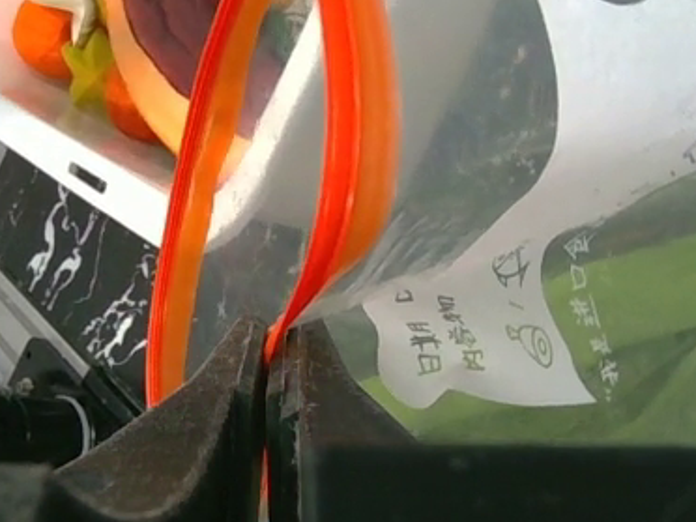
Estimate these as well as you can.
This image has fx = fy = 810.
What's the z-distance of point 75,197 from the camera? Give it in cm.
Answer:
64.5 centimeters
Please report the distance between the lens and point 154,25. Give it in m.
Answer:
0.478 meters
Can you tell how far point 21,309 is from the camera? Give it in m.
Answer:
0.660 meters
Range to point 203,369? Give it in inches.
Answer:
4.6 inches
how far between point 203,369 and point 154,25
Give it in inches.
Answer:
16.0 inches
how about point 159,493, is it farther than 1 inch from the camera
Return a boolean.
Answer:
true
